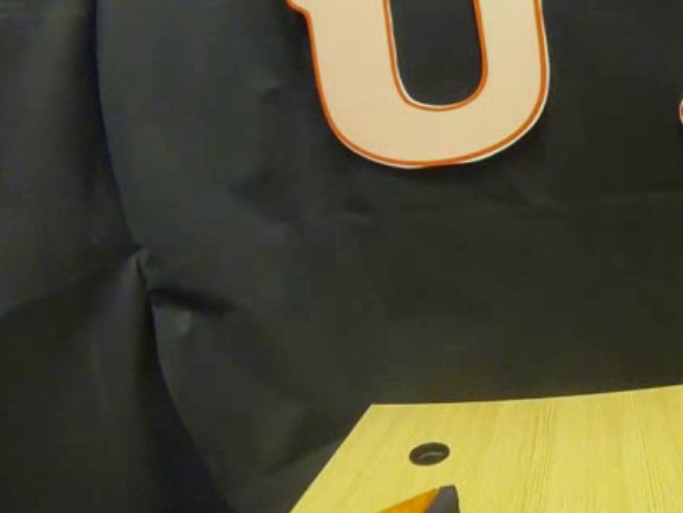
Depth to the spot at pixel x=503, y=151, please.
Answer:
Approximately 51.9 cm.
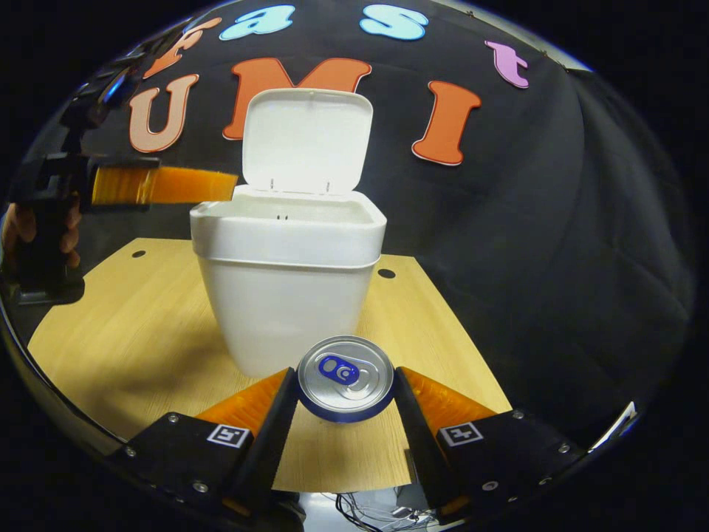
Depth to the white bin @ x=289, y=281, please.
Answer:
Approximately 22.3 cm.
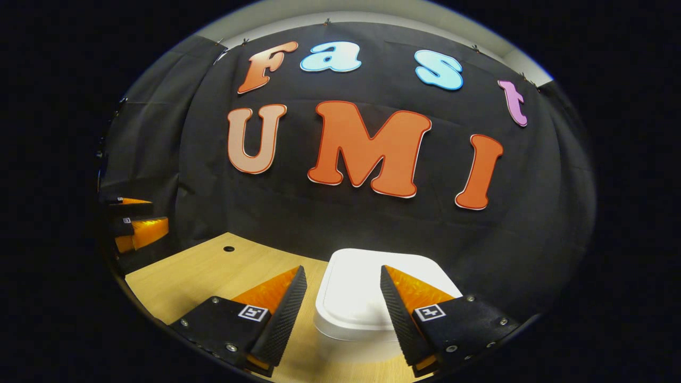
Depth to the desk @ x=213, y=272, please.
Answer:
Approximately 42.3 cm.
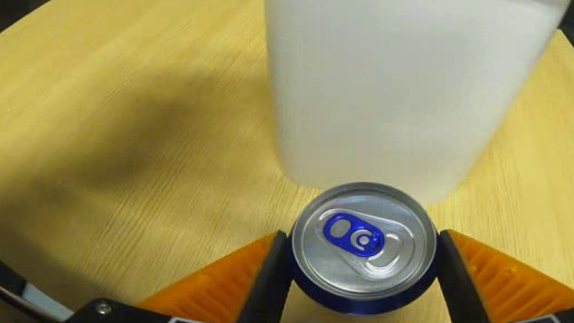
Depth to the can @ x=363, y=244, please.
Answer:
Approximately 13.0 cm.
